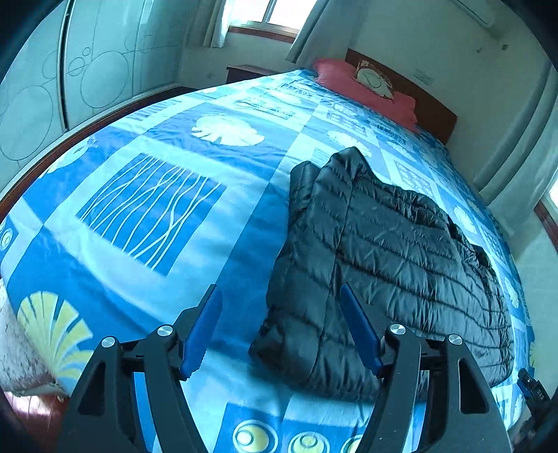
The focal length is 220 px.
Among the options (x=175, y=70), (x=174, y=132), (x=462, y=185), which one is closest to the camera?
(x=174, y=132)

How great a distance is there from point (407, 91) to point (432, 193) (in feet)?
4.72

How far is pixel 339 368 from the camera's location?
127mm

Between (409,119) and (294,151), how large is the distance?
1.39 metres

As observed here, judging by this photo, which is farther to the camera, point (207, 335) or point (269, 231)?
point (269, 231)

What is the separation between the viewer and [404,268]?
0.20m

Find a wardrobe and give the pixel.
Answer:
[87,70]

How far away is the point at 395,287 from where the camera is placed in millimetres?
187

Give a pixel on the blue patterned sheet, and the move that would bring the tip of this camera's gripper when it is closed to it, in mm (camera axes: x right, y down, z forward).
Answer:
(146, 216), offset (-149, -54, 72)

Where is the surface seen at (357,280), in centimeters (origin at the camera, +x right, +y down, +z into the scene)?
(6.8, 4.3, 18.2)

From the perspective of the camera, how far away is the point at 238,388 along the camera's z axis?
0.14 metres

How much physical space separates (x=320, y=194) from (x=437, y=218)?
0.21 metres

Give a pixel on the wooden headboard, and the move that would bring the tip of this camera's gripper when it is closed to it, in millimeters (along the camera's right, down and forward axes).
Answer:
[435, 111], offset (1348, -1109, 1163)

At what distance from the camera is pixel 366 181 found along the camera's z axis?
0.921ft

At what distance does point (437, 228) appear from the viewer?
0.876 feet

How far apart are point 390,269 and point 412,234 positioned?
8.3cm

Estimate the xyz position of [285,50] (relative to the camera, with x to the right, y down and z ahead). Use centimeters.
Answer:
(3.1, -161.5, 137.4)

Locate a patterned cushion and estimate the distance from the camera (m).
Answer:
(375, 81), 1.126 m

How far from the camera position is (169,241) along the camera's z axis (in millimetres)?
195

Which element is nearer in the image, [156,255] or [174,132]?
[156,255]

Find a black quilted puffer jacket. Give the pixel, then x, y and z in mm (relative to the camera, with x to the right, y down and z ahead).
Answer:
[384, 251], at (108, 19, 210)

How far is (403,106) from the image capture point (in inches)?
47.24
